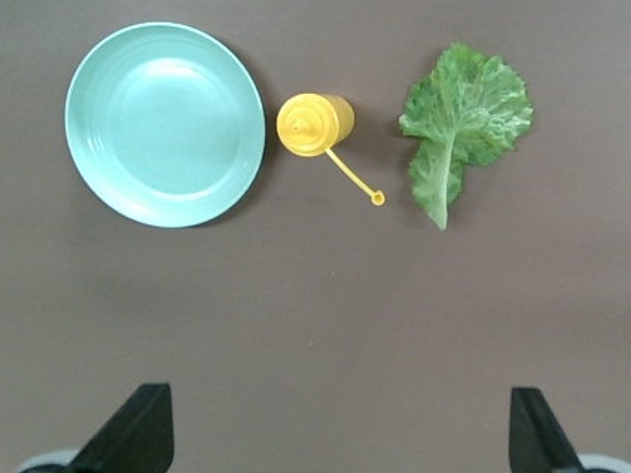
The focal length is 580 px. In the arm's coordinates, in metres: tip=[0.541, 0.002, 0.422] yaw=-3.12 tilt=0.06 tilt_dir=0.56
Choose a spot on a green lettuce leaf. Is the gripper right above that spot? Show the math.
Green lettuce leaf: pixel (468, 110)
Going straight down, the gripper lands at: (390, 189)
Gap right in the image ~ 0.075 m
Gap up in the image ~ 0.078 m
Image right, in the arm's axes = (cos(yaw), sin(yaw)) = (cos(-3.12), sin(-3.12)) = (-1.000, -0.022)
Image up, in the arm's axes = (-sin(yaw), cos(yaw)) = (0.022, -1.000)
Move = gap right * image right + gap up * image up = 0.075 * (-1.000, -0.022) + 0.078 * (0.022, -1.000) = (-0.073, -0.080) m
Goal = tip + move = (0.541, 0.002) + (-0.073, -0.080) = (0.468, -0.078) m
Length of the move = sqrt((-0.073)**2 + (-0.080)**2) = 0.108 m
Lined up (within 0.02 m)? 0.108 >= 0.02, so no
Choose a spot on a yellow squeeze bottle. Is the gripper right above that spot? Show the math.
Yellow squeeze bottle: pixel (313, 122)
Going straight down, the gripper lands at: (390, 189)
Gap right in the image ~ -0.052 m
Gap up in the image ~ 0.071 m
Image right, in the arm's axes = (cos(yaw), sin(yaw)) = (cos(-3.12), sin(-3.12)) = (-1.000, -0.022)
Image up, in the arm's axes = (-sin(yaw), cos(yaw)) = (0.022, -1.000)
Move = gap right * image right + gap up * image up = -0.052 * (-1.000, -0.022) + 0.071 * (0.022, -1.000) = (0.054, -0.070) m
Goal = tip + move = (0.541, 0.002) + (0.054, -0.070) = (0.595, -0.068) m
Length of the move = sqrt(0.054**2 + (-0.070)**2) = 0.088 m
Lined up (within 0.02 m)? 0.088 >= 0.02, so no
